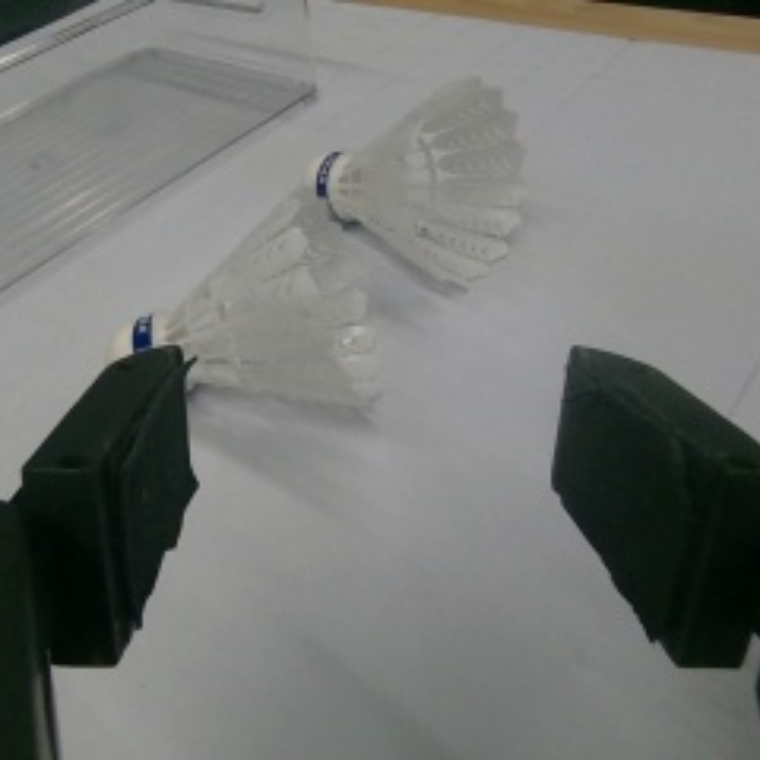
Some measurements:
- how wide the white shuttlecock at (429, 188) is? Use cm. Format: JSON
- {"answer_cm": 5.9}
